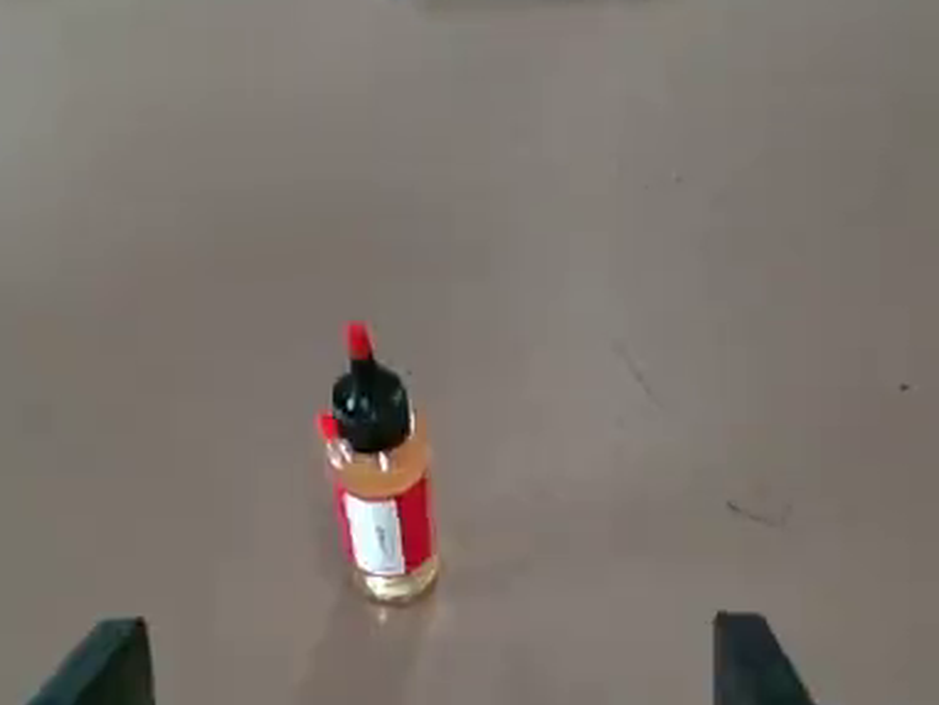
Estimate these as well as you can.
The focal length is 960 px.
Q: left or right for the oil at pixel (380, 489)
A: left
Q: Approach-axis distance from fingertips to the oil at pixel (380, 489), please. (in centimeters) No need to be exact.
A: 13
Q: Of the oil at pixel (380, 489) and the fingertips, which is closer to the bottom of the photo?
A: the fingertips
